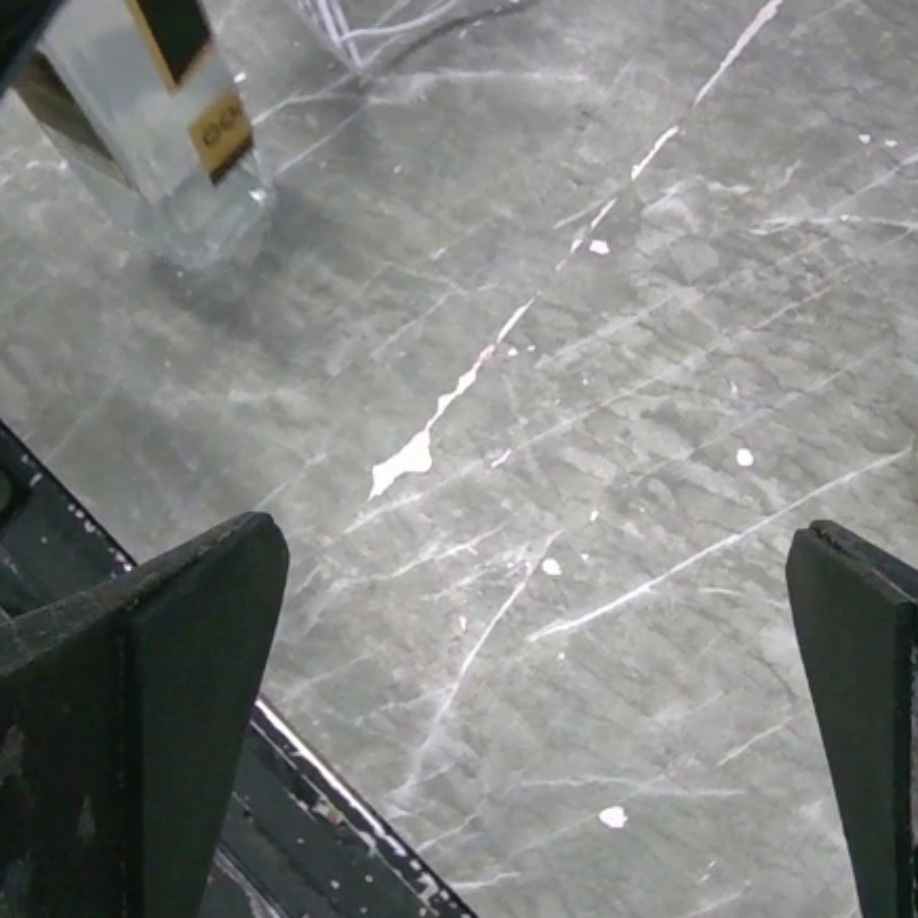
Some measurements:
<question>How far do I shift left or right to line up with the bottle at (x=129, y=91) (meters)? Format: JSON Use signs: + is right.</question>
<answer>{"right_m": -0.150}</answer>
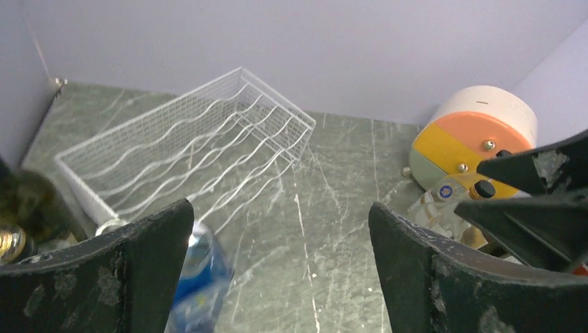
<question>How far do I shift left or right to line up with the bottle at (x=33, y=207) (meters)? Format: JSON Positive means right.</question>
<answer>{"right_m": -0.273}</answer>
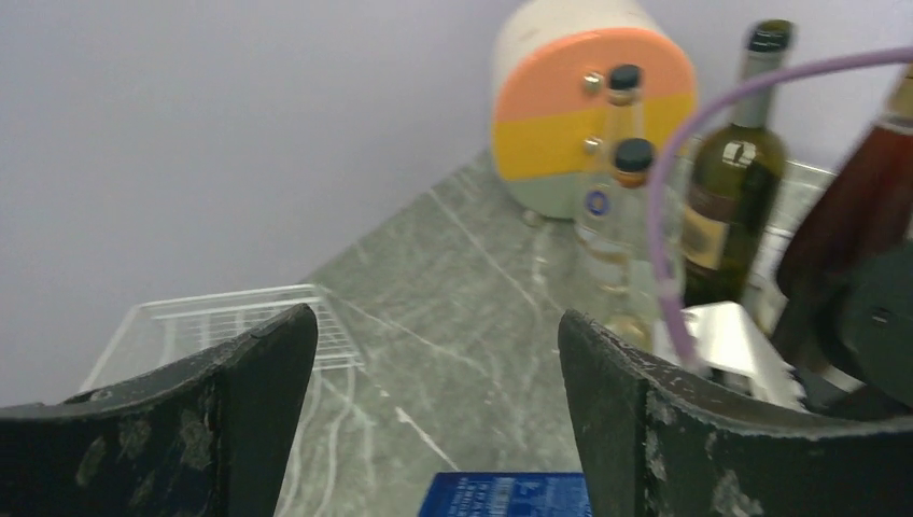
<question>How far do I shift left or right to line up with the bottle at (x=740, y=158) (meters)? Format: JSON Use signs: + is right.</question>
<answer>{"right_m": 0.229}</answer>
